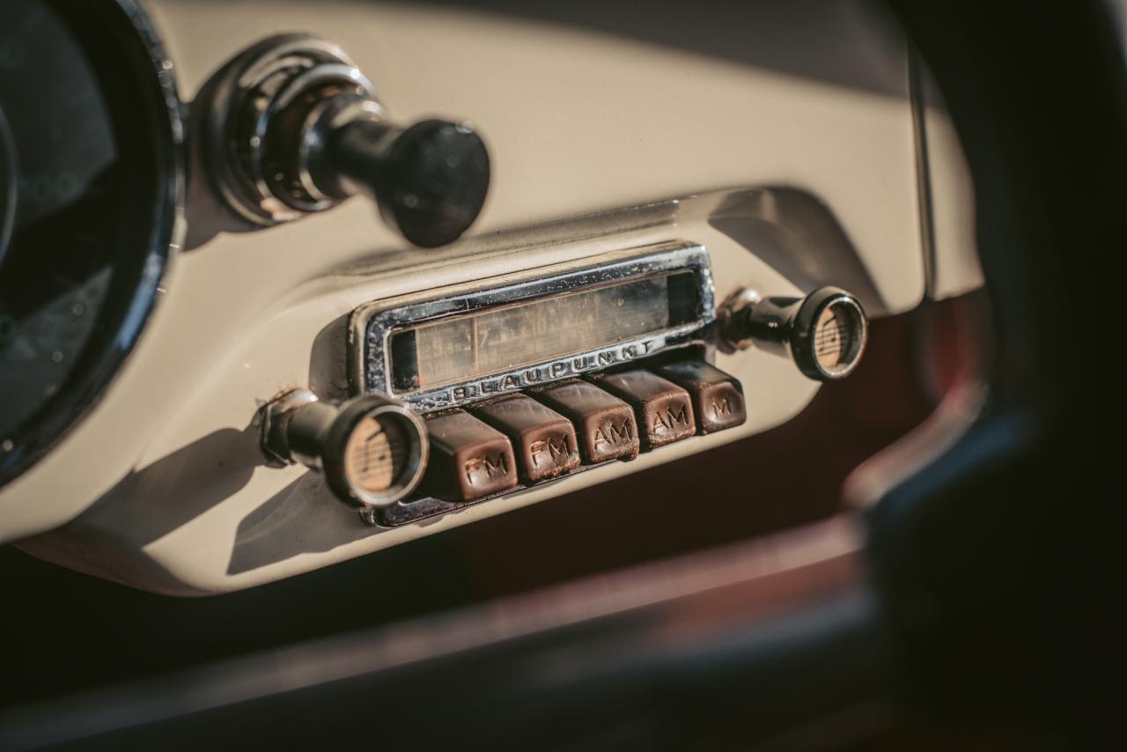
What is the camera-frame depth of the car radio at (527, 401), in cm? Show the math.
Edge pixels: (265, 458), (849, 291)
Actual size parallel to the image plane ≈ 13.6 cm
Size in the image = √((849 - 265)² + (458 - 291)²) = 607 px
Focal length ≈ 2750 px
Depth = focal length × actual size / size in the image = 2750 × 13.6 / 607 = 61.6 cm
